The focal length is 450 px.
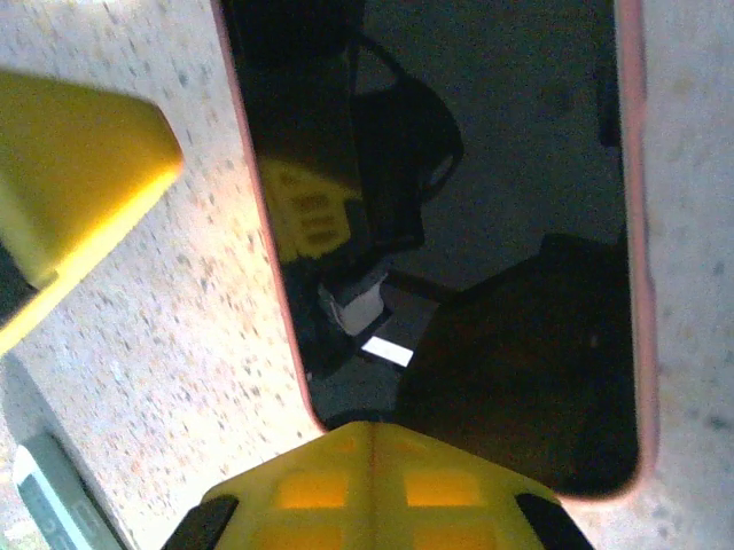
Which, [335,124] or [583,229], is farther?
[335,124]

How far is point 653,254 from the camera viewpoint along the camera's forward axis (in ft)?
0.234

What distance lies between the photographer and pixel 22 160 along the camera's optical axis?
65mm

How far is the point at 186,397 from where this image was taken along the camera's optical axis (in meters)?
0.158

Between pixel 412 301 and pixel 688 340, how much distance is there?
0.050 metres

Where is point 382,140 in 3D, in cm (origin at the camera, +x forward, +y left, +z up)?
(9.1, -0.3, 2.8)

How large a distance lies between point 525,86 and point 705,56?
2.4cm

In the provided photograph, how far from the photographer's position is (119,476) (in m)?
0.209

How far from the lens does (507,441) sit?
94mm

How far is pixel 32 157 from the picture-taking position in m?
0.066

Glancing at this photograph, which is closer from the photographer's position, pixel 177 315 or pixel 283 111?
pixel 283 111

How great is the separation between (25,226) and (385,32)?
6.9 cm

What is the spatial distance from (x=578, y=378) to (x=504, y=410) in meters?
0.017

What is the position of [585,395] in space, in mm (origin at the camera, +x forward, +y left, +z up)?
(83, -40, -22)

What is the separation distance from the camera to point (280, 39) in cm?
9.7

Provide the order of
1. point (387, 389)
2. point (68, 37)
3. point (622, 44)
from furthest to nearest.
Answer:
point (68, 37) > point (387, 389) > point (622, 44)

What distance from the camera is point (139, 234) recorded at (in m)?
0.147
